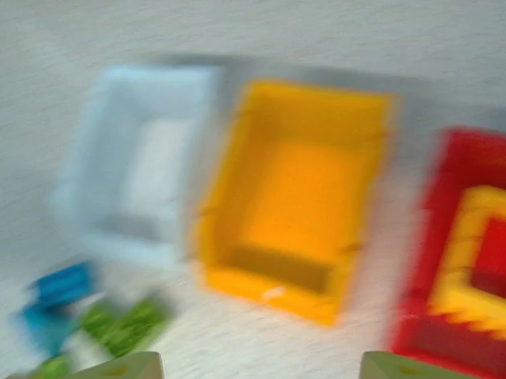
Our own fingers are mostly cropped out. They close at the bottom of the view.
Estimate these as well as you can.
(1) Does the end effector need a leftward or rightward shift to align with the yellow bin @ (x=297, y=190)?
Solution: Right.
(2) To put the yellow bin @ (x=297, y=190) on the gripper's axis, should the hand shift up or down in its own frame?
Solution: Down.
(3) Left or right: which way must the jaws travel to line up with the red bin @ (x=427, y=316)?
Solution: Right.
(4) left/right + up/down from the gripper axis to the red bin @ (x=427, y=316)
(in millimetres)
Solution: 137 millimetres right / 123 millimetres down.
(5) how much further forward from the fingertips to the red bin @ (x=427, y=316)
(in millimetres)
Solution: 171 millimetres.
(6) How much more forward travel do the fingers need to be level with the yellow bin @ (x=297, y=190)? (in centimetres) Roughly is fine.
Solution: 27 centimetres.
